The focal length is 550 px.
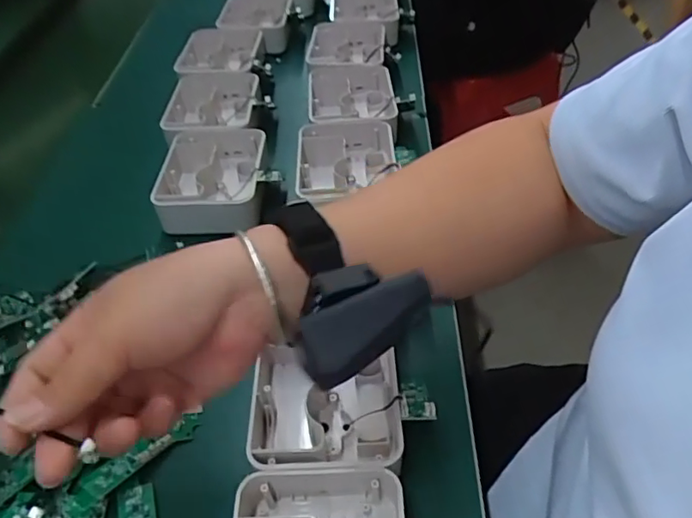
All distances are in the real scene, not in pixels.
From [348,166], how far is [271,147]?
0.111 metres

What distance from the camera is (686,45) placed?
257 mm

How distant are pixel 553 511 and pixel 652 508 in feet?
0.387

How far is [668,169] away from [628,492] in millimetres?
149

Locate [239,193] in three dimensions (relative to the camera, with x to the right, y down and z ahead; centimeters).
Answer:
(-10.5, -6.5, 54.7)

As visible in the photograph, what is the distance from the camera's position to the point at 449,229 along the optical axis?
1.060 ft

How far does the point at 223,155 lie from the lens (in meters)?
0.618

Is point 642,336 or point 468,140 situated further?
point 468,140

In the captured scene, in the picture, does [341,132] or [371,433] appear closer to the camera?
[371,433]

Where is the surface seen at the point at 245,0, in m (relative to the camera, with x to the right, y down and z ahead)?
(-0.153, -0.395, 0.843)

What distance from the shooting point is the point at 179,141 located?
578 millimetres

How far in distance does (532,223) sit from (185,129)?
0.411m

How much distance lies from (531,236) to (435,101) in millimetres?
919

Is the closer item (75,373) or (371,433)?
(75,373)

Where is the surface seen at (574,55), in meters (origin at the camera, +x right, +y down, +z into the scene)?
(0.505, -0.450, 1.218)

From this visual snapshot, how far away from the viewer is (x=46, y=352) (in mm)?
275

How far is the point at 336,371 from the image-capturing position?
0.251 m

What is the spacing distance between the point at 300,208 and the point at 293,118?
1.438ft

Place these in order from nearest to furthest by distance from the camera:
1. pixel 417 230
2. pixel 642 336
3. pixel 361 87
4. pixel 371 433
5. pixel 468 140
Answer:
pixel 642 336 < pixel 417 230 < pixel 468 140 < pixel 371 433 < pixel 361 87

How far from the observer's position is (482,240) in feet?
1.088

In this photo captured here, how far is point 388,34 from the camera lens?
779 millimetres

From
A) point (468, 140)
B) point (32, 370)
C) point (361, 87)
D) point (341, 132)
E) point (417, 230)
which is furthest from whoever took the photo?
point (361, 87)

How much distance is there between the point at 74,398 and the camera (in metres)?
0.248
